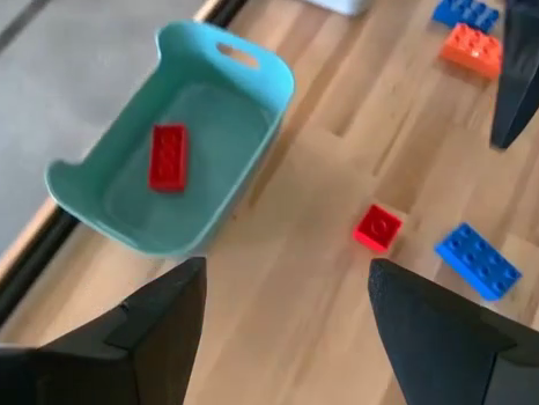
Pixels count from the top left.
Packing a shelf left to right in the order shown in the photo, does the long orange plastic brick located at x=472, y=48 go in after or before the red block located at x=169, y=151?
A) after B) before
A) after
If grasping right here misses the red block located at x=169, y=151, should the retry be further to the left or right in the camera view?
A) left B) right
A) left
If someone viewed this photo upside down, would the long orange plastic brick located at x=472, y=48 look higher than the red block located at x=169, y=151 to them?
A) no B) yes
A) no
Suppose the lens faces south horizontally: is the long orange plastic brick located at x=472, y=48 more to the east or west of the image centre?
A) west B) east
A) west
